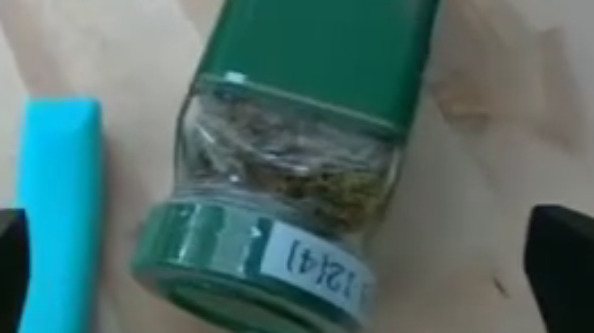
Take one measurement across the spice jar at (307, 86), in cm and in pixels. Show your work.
True size ≈ 4.2 cm
Endpoints: (199, 61), (413, 112)
Apparent size = √((413 − 199)² + (112 − 61)²) = 220 px
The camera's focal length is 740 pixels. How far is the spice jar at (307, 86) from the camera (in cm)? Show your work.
Distance from the camera = focal length × true size ÷ apparent size = 740 × 4.2 ÷ 220 = 14.1 cm
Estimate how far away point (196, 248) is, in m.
0.125
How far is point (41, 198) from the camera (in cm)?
16.4
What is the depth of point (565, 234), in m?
0.096
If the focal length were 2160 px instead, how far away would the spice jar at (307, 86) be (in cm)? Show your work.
Distance from the camera = focal length × true size ÷ apparent size = 2160 × 4.2 ÷ 220 = 41.2 cm
